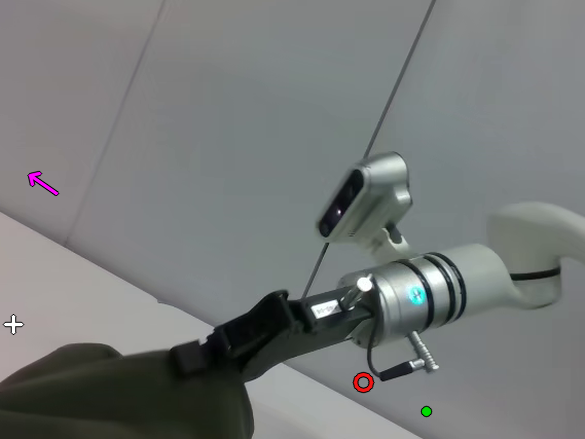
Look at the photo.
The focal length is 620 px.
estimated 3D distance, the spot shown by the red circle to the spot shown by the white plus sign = 44.3 centimetres.
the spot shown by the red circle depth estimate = 83.2 centimetres.
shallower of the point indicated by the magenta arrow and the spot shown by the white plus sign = The spot shown by the white plus sign.
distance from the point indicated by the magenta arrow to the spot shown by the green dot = 69.3 centimetres.
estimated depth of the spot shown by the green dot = 80.8 centimetres.
